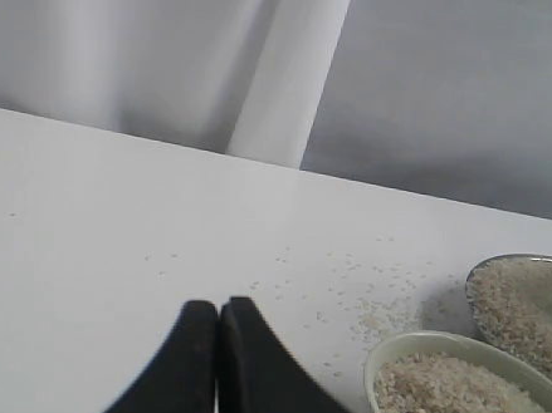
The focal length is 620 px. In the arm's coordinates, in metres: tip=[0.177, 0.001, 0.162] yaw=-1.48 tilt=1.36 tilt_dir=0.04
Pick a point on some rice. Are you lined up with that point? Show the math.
Rice: at (454, 412)
Going straight down, the gripper lands: below the picture
Error right in the picture ≈ 0.171 m
Error up in the picture ≈ 0.144 m
Picture right, in the arm's axes = (cos(yaw), sin(yaw)) = (cos(-1.48), sin(-1.48)) = (0.091, -0.996)
Picture up, in the arm's axes = (-sin(yaw), cos(yaw)) = (0.996, 0.091)
Move = error right × picture right + error up × picture up = 0.171 × (0.091, -0.996) + 0.144 × (0.996, 0.091) = (0.159, -0.157) m
New position = tip + move = (0.177, 0.001) + (0.159, -0.157) = (0.336, -0.156) m
Length of the move = √(0.159² + (-0.157)²) = 0.223 m
Lined up (within 0.02 m)? 0.223 ≥ 0.02, so no
